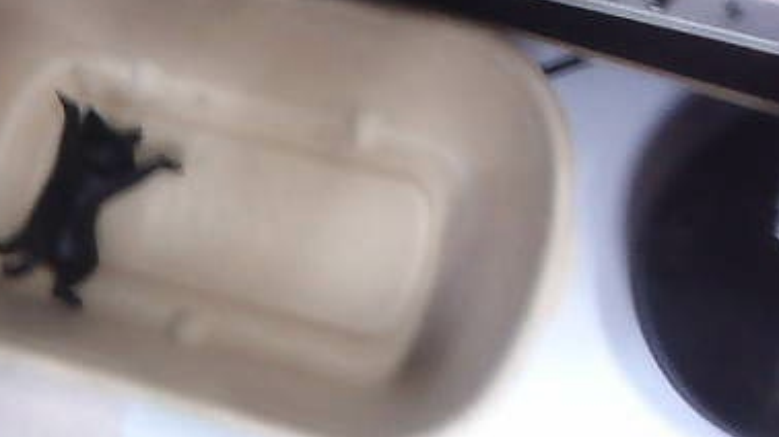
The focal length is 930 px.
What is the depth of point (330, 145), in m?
0.284
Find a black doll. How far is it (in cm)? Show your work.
Position in the image: (95, 167)
Endpoints: (53, 272), (119, 130)
Span in the image = sqrt((119 - 53)^2 + (272 - 130)^2) = 157 px
Actual span: about 4.7 cm
Distance from the camera = focal length * actual span / span in the image = 930 * 4.7 / 157 = 27.8 cm
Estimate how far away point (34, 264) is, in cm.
28.2
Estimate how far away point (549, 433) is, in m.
0.267
